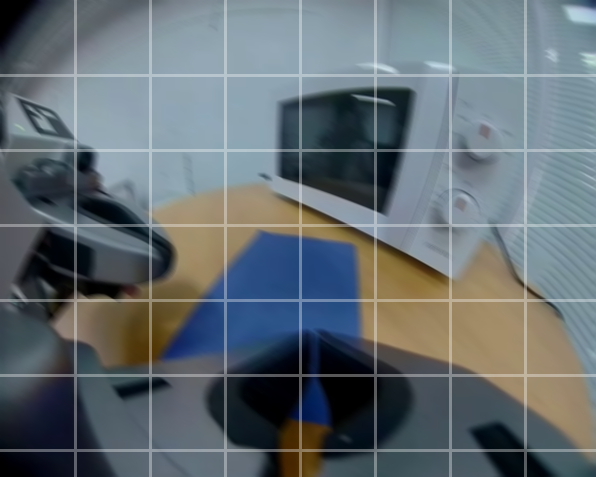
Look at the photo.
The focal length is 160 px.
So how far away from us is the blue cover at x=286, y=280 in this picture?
The blue cover at x=286, y=280 sits about 17.1 cm away.

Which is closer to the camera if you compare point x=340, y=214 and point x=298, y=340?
Point x=298, y=340 is closer.

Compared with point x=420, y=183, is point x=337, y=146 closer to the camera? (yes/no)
no

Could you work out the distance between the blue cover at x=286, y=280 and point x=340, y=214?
Around 15.4 cm.

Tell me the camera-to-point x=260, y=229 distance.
Estimated at 27.2 cm.

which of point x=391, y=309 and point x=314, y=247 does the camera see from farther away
It's point x=314, y=247.

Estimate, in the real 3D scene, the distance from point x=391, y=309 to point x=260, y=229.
22.2 cm

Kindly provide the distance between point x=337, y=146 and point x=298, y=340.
approx 25.8 cm

